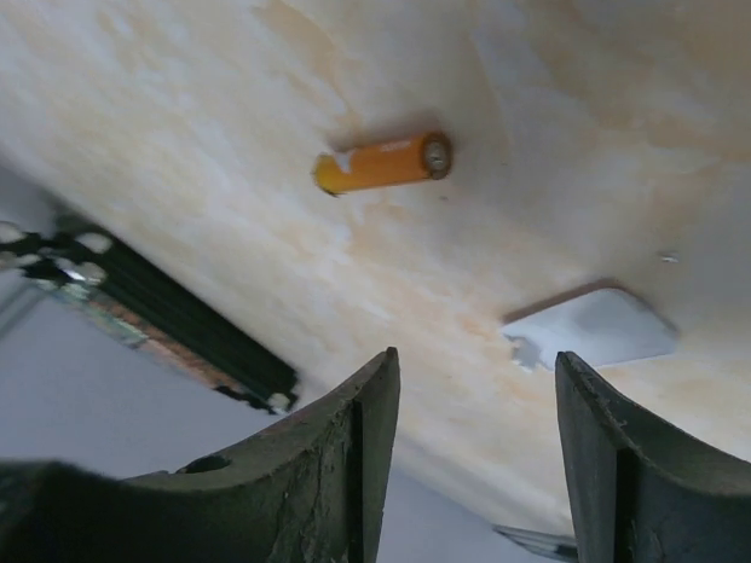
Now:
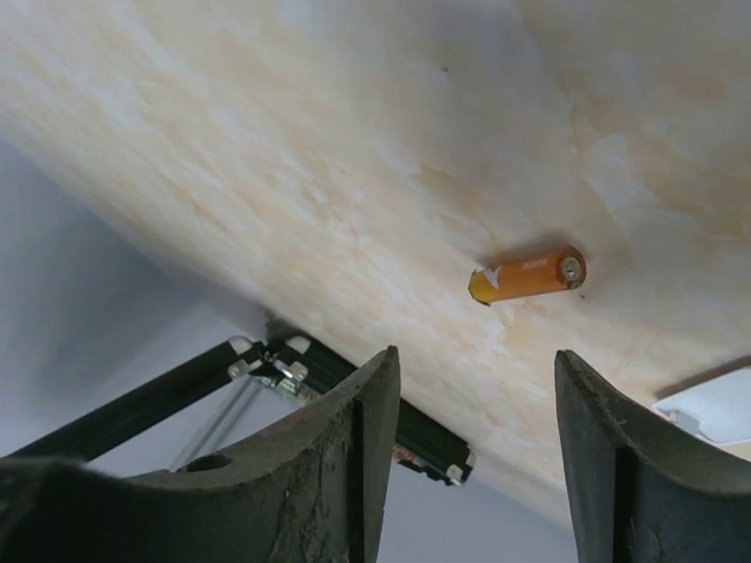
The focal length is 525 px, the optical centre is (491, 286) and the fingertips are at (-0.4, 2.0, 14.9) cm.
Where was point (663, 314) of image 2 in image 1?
[526, 224]
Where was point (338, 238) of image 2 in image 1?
[149, 97]
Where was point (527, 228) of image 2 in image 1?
[392, 101]
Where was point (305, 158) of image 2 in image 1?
out of view
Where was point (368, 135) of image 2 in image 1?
out of view
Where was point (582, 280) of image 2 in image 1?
[447, 172]
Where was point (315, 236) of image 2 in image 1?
[117, 90]
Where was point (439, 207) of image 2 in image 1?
[286, 60]
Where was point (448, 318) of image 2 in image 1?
[285, 217]
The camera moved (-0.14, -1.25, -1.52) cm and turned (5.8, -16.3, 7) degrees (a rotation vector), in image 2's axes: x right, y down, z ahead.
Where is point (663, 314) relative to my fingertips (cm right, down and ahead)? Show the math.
Match in image 1: (526, 224)
Lens distortion: small
With the camera's turn undone = (526, 224) rotated by (-5.8, 16.3, -7) degrees = (677, 262)
Shift in y = 262 - 314 = -52 px
Pixels from centre = 262 - 286 = -24 px
Depth = (focal length × move down - pixels from centre × move ahead) / shift = (525 × (-1.25) - (-24) × (-1.52)) / (-52) = (-656.25 - 36.48) / (-52) = -692.73 / (-52) = 13.3 cm
Right of the camera = (x - centre x) × depth / focal length = (663 - 491) × 13.3 / 525 = 4.4 cm
Down from the camera = (y - centre y) × depth / focal length = (314 - 286) × 13.3 / 525 = 0.7 cm
From the fingertips = (right, down, depth) - fingertips = (4.4, 0.7, 13.3) - (-0.4, 2.0, 14.9) = (4.8, -1.3, -1.6) cm
Is that point where the fingertips would close? no
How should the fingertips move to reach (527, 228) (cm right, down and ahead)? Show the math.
Match in image 1: (392, 101)
Lens distortion: small
With the camera's turn undone = (392, 101) rotated by (-5.8, 16.3, -7) degrees = (525, 165)
Shift in y = 165 - 228 = -63 px
Pixels from centre = 165 - 286 = -121 px
Depth = (focal length × move down - pixels from centre × move ahead) / shift = (525 × (-1.25) - (-121) × (-1.52)) / (-63) = (-656.25 - 183.92) / (-63) = -840.17 / (-63) = 13.3 cm
Right of the camera = (x - centre x) × depth / focal length = (527 - 491) × 13.3 / 525 = 0.9 cm
Down from the camera = (y - centre y) × depth / focal length = (228 - 286) × 13.3 / 525 = -1.5 cm
From the fingertips = (right, down, depth) - fingertips = (0.9, -1.5, 13.3) - (-0.4, 2.0, 14.9) = (1.3, -3.5, -1.6) cm
Is that point where the fingertips would close? no
